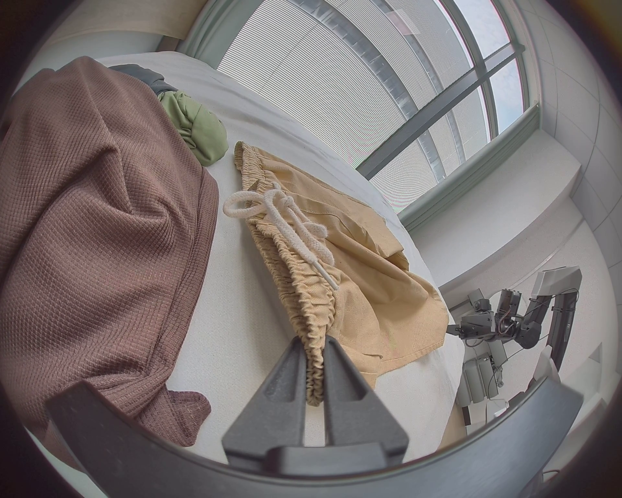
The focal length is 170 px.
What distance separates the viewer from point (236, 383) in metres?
0.09

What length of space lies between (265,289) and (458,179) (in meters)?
2.08

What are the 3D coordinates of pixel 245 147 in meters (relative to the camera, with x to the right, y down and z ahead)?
(-0.094, -0.148, 0.207)

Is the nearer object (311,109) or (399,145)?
(311,109)

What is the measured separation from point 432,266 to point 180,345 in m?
2.18

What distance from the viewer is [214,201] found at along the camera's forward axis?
14.7cm

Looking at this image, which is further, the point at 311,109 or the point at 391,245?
the point at 311,109

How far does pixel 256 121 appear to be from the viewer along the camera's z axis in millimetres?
353

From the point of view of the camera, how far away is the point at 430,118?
35.93 inches

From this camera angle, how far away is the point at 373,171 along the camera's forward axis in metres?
1.32

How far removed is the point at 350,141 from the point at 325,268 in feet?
4.67

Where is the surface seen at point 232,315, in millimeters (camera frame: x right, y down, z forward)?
(-59, 49, 114)

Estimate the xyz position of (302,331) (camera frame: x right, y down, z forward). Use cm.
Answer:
(-0.4, 3.9, 7.5)

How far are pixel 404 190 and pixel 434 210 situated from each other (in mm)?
461

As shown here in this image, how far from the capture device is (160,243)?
85mm

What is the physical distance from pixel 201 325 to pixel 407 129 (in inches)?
65.46

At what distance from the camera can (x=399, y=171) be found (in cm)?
136.8

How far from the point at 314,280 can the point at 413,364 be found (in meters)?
0.30

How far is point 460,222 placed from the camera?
58.10 inches

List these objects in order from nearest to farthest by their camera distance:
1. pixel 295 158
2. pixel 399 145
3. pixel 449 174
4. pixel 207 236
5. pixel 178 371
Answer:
pixel 178 371, pixel 207 236, pixel 295 158, pixel 399 145, pixel 449 174

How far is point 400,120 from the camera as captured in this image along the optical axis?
3.440 feet

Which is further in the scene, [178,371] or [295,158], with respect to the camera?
[295,158]

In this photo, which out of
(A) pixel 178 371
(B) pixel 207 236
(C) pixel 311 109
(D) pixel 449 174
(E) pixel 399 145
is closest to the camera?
(A) pixel 178 371
